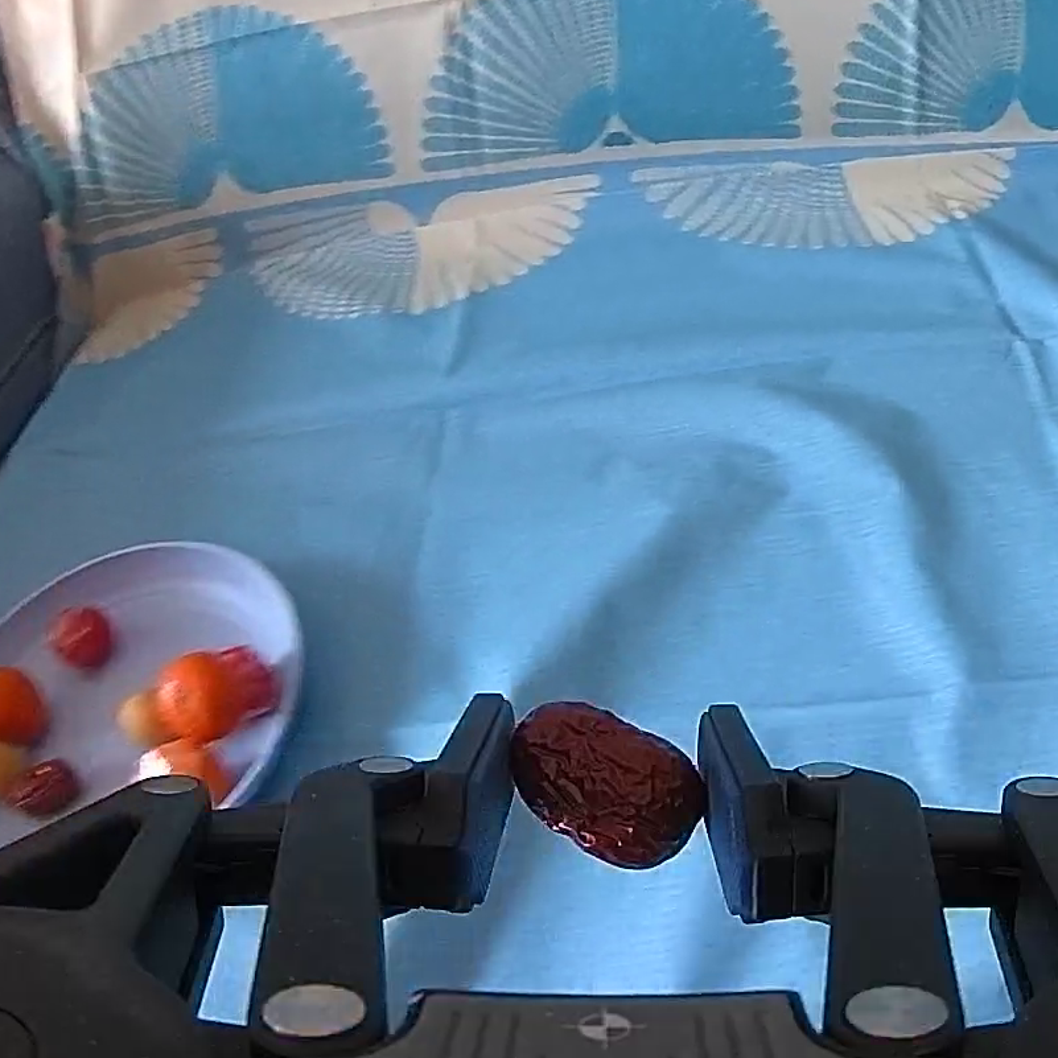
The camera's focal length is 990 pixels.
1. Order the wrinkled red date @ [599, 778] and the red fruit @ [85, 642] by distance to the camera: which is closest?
The wrinkled red date, it seems.
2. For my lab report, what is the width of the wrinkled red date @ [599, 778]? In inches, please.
I'd say 0.7 inches.
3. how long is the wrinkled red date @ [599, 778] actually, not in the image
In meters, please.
0.027 meters end to end.
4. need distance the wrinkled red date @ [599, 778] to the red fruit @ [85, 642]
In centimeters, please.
The distance is about 37.8 centimeters.
